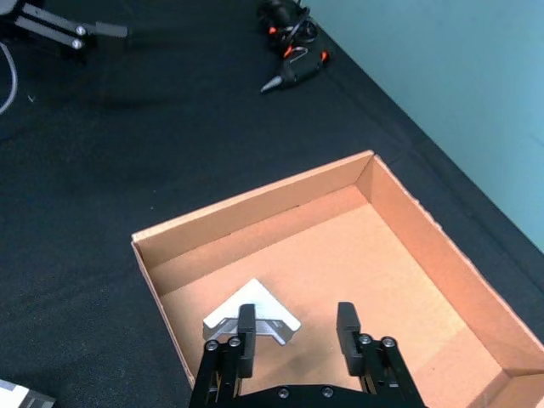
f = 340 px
distance camera the box @ column 256, row 200
0.236 meters
I'm trying to figure out if point column 490, row 46 or point column 144, row 20 is closer to the camera. Which?
point column 144, row 20
Quick sanity check: point column 281, row 173 more than 0.1 meters out from the camera?
yes
What distance separates point column 206, row 65 from the camera?
0.365 meters
What's the camera's distance to point column 166, row 295?
0.218 meters
If I'm looking through this camera, how far away is point column 337, row 349?
0.223 meters
At what distance from the camera does point column 355, row 303 appear?
0.245 meters
Taking depth into account, what's the distance between the box @ column 256, row 200 and point column 337, row 349?
0.115 meters
